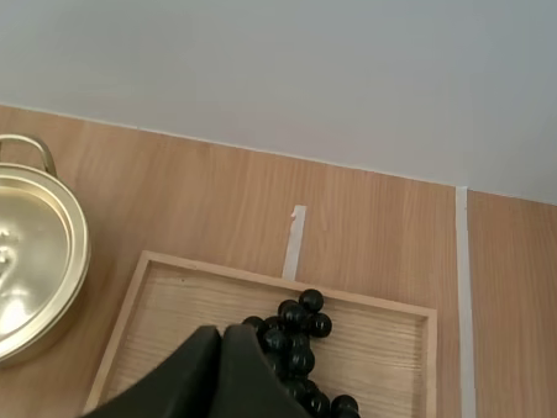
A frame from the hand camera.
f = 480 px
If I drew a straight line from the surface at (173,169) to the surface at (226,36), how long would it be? around 0.158 metres
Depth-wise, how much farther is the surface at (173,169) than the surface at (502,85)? around 0.107 metres
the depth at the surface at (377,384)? around 0.389 metres
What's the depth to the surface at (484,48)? around 0.364 metres
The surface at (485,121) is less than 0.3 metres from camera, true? no
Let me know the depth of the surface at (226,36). around 0.396 metres
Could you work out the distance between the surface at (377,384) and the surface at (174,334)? around 0.172 metres
